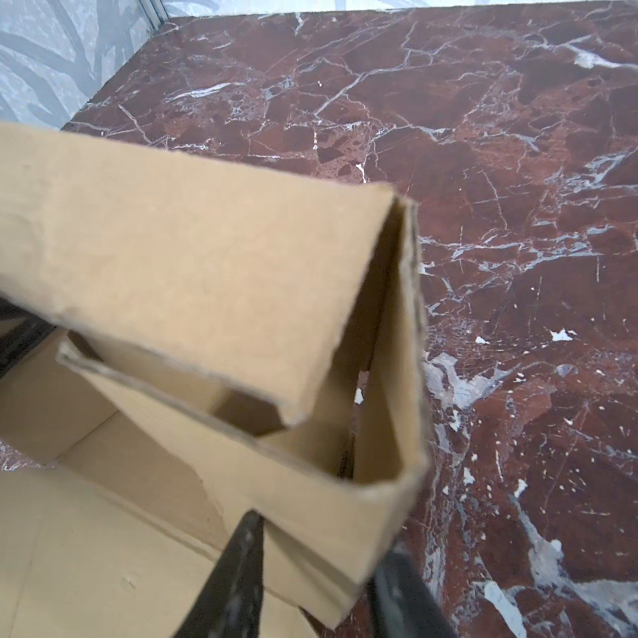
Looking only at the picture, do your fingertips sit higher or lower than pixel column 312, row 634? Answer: higher
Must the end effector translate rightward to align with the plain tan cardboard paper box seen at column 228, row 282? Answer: no
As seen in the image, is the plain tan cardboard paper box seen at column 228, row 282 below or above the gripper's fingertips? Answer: above
